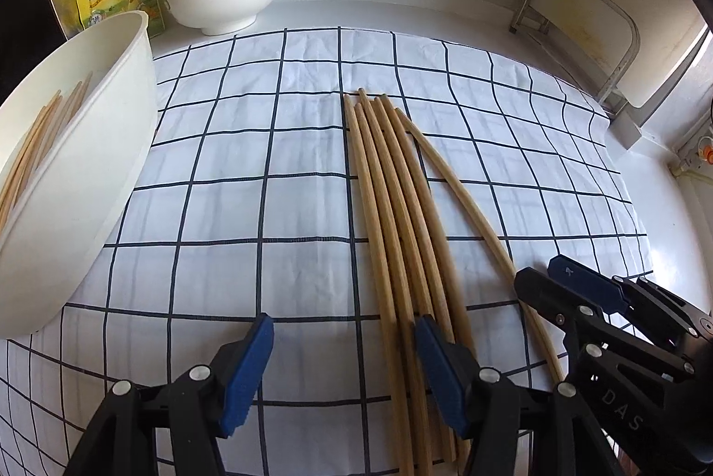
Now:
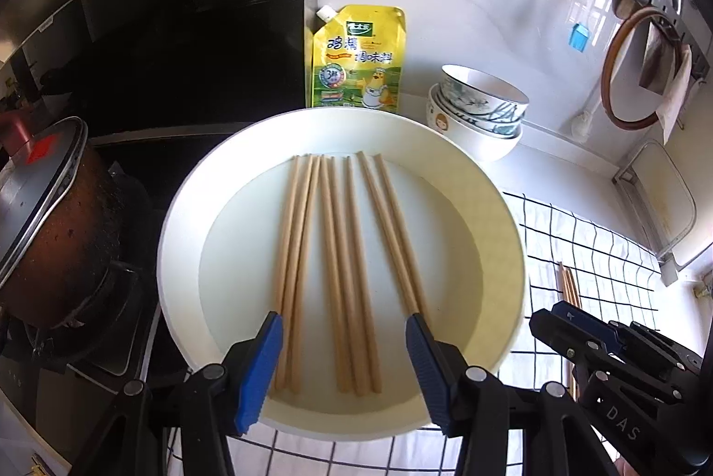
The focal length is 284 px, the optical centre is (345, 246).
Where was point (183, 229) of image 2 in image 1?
out of view
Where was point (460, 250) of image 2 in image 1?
hidden
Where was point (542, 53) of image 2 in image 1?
out of view
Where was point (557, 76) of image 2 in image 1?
out of view
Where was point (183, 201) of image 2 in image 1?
out of view
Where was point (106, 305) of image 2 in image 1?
out of view
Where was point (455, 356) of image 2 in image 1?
on the gripper
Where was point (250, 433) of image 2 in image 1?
out of view
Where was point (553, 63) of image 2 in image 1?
out of view
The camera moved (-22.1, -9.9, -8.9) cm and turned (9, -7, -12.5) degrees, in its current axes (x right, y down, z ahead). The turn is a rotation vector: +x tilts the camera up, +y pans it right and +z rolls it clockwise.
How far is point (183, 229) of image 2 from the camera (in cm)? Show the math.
In image 1: out of view, so can't triangulate
Estimated depth ≈ 20.7 cm
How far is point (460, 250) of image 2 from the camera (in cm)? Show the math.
In image 1: hidden, so can't triangulate
Estimated depth ≈ 25.9 cm
